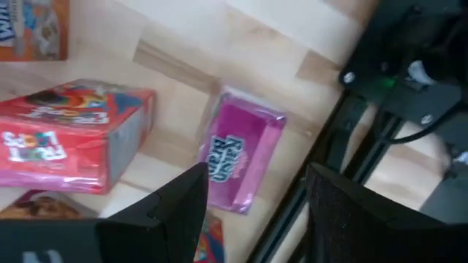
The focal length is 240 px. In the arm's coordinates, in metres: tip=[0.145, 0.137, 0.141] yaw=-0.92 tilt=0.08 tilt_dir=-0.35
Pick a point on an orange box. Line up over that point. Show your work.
Orange box: at (33, 18)
Where the gripper would land: (236, 107)
Offset right in the picture ≈ -0.152 m
Offset up in the picture ≈ 0.078 m
Picture right, in the arm's axes = (cos(yaw), sin(yaw)) = (cos(-0.92), sin(-0.92)) = (0.606, -0.796)
Picture up, in the arm's axes = (-sin(yaw), cos(yaw)) = (0.796, 0.606)
Move = offset right · picture right + offset up · picture up = -0.152 · (0.606, -0.796) + 0.078 · (0.796, 0.606) = (-0.030, 0.168) m
Target = tip + move = (0.145, 0.137) + (-0.030, 0.168) = (0.115, 0.305) m
Length of the move = √((-0.030)² + 0.168²) = 0.171 m
Lined up before moving (within 0.02 m)? 0.171 ≥ 0.02, so no
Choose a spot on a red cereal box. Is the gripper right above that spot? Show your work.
Red cereal box: at (75, 127)
Where the gripper would land: (236, 107)
Offset right in the picture ≈ -0.096 m
Offset up in the picture ≈ 0.014 m (measured in the arm's xy plane; from this camera angle, the point appears below the landing spot)
Picture right, in the arm's axes = (cos(yaw), sin(yaw)) = (cos(-0.92), sin(-0.92)) = (0.606, -0.796)
Picture up, in the arm's axes = (-sin(yaw), cos(yaw)) = (0.796, 0.606)
Move = offset right · picture right + offset up · picture up = -0.096 · (0.606, -0.796) + 0.014 · (0.796, 0.606) = (-0.047, 0.085) m
Target = tip + move = (0.145, 0.137) + (-0.047, 0.085) = (0.098, 0.222) m
Length of the move = √((-0.047)² + 0.085²) = 0.097 m
Lined up (within 0.02 m)? 0.097 ≥ 0.02, so no
